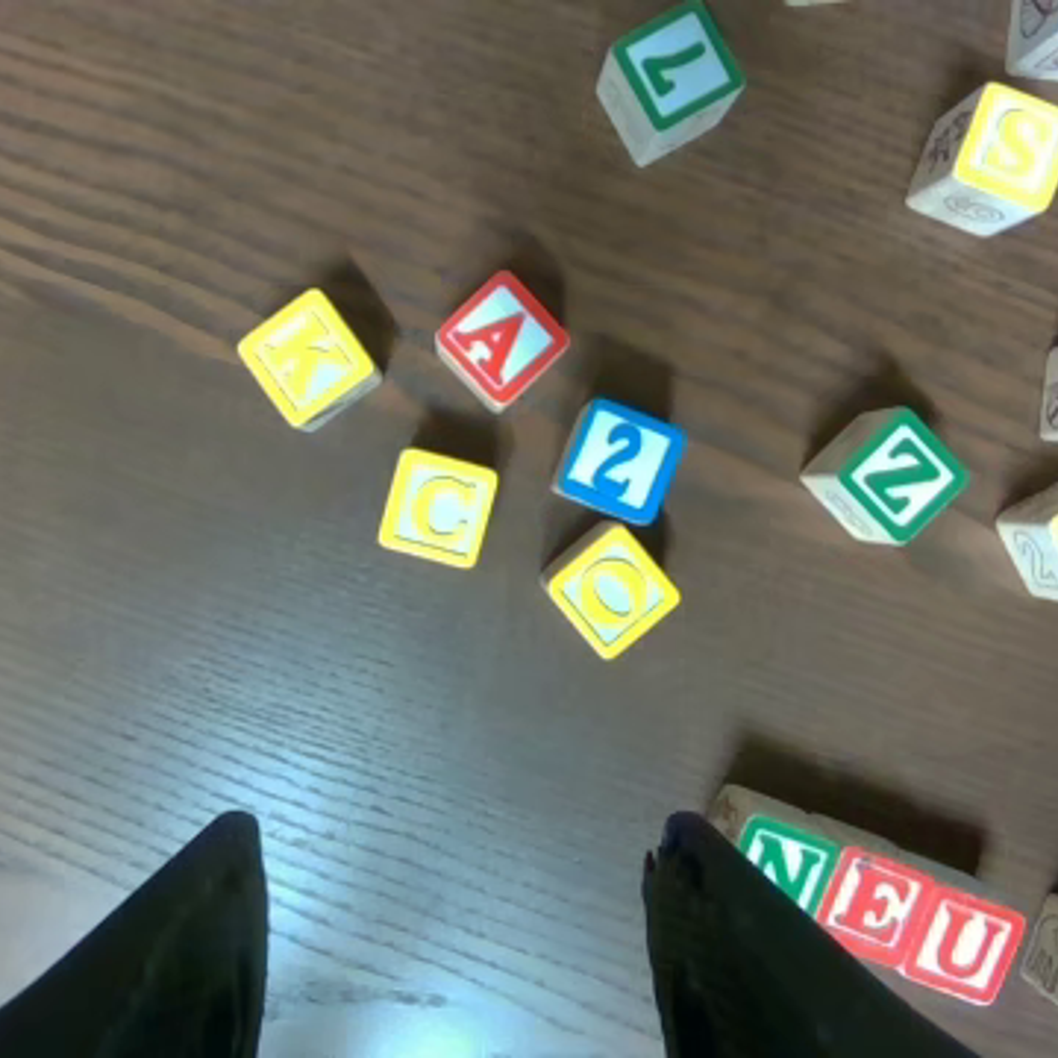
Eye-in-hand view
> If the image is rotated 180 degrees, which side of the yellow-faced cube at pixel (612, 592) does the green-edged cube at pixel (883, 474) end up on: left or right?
Left
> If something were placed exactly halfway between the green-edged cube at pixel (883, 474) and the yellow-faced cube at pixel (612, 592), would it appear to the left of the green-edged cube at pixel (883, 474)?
Yes
